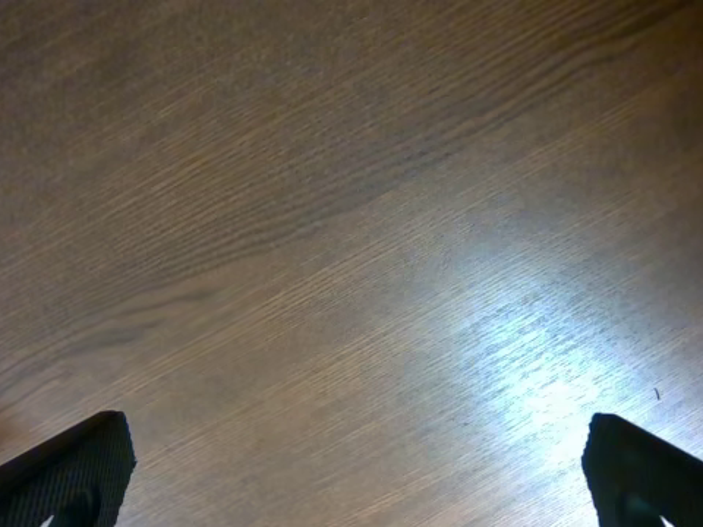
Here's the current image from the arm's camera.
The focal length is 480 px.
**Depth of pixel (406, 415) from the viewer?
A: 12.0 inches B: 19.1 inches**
A

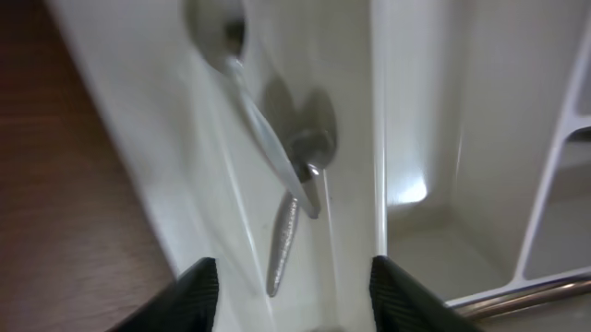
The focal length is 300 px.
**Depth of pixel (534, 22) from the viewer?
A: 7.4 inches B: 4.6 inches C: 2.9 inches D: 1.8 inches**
B

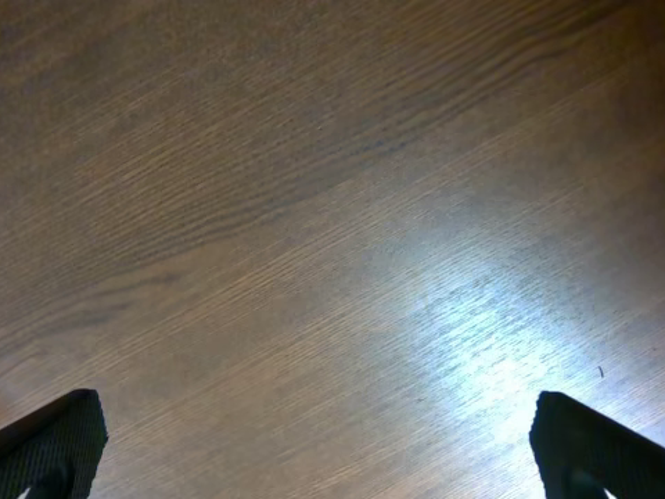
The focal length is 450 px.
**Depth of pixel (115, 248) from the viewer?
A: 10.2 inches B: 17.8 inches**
A

